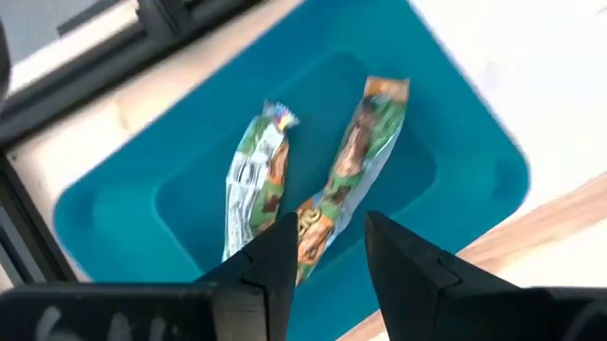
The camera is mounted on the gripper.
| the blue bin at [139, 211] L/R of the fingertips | Left. |
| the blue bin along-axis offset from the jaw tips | 7.2 cm. |
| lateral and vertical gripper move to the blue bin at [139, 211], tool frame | Left by 11.3 cm, down by 3.1 cm. |
